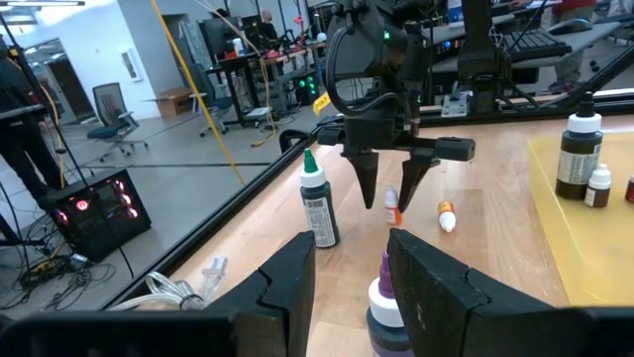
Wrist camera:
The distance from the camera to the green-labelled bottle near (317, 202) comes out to 0.359 meters.
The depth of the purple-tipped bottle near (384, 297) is 0.214 meters.
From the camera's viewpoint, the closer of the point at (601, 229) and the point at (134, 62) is the point at (601, 229).
